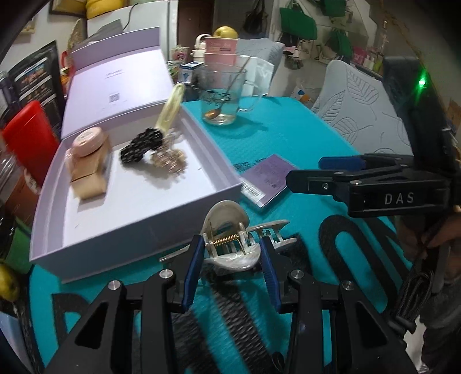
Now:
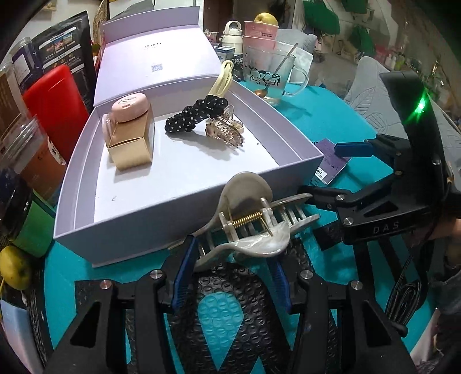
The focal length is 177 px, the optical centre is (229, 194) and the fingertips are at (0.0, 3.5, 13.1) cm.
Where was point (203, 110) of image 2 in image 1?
[145, 142]
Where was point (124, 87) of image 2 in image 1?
[86, 119]
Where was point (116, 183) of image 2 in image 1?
[79, 212]
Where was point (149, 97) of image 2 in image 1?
[107, 129]
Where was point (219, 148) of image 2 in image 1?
[162, 176]
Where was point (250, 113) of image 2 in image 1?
[192, 139]
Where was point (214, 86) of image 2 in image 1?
[162, 113]
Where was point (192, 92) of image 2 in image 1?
[146, 119]
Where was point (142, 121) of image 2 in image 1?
[97, 155]
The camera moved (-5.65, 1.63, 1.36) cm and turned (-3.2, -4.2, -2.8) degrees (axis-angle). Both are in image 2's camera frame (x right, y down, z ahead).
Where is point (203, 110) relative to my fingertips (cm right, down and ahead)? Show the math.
Match in image 1: (145, 142)
Lens distortion: too large to triangulate
Depth ≈ 17.9 cm
Right of the camera ≈ -2.9 cm
Down from the camera ≈ -9.3 cm
From the fingertips = (right, down, depth) - fingertips = (-2.9, -9.3, 17.9) - (0.0, 3.5, 13.1) = (-2.9, -12.8, 4.8) cm
Would the fingertips close on that exact spot? no
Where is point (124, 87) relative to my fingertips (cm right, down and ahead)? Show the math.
Match in image 1: (86, 119)
Lens distortion: too large to triangulate
Depth ≈ 20.0 cm
Right of the camera ≈ -16.3 cm
Down from the camera ≈ -16.6 cm
From the fingertips = (right, down, depth) - fingertips = (-16.3, -16.6, 20.0) - (0.0, 3.5, 13.1) = (-16.3, -20.1, 6.9) cm
Would the fingertips close on that exact spot? no
